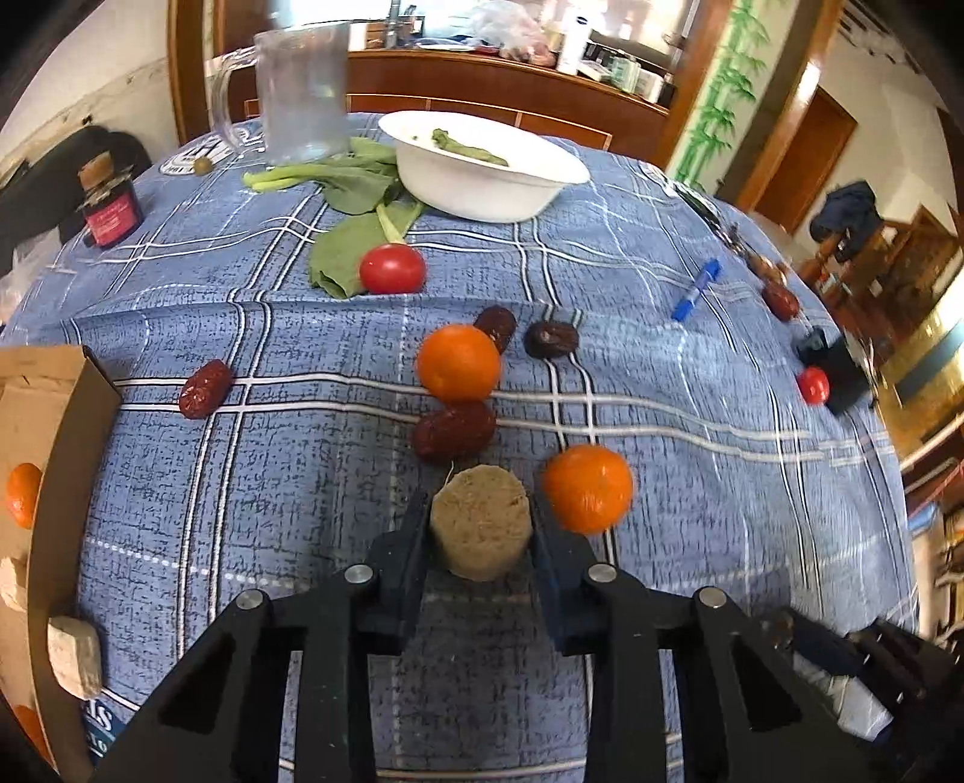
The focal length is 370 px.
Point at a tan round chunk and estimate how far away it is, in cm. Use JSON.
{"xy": [480, 512], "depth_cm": 10.3}
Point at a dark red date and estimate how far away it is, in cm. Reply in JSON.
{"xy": [205, 389], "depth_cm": 12.8}
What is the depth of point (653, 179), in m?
0.358
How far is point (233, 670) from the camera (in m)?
0.042
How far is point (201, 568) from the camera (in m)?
0.100
